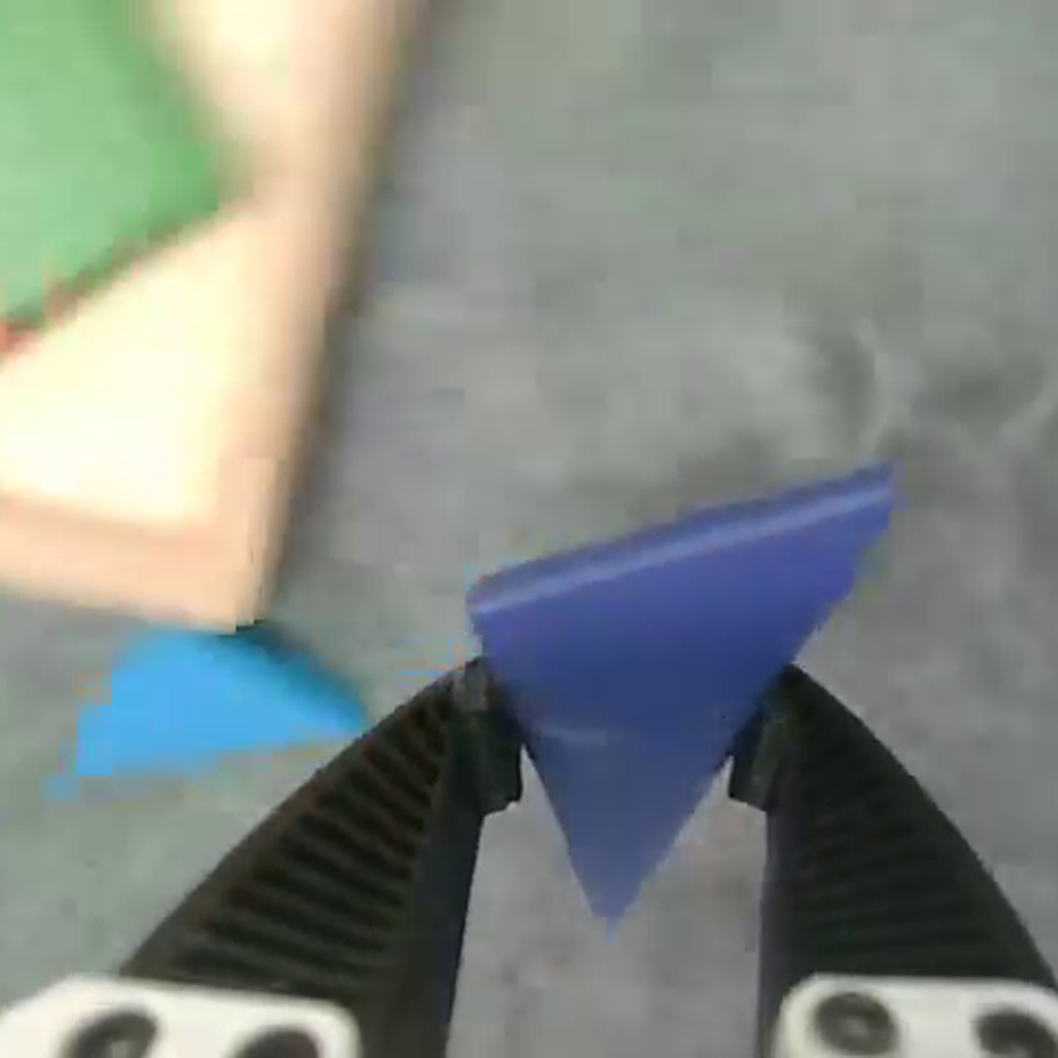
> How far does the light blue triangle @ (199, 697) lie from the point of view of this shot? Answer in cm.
about 15.4 centimetres
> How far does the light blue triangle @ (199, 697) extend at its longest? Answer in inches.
about 1.6 inches
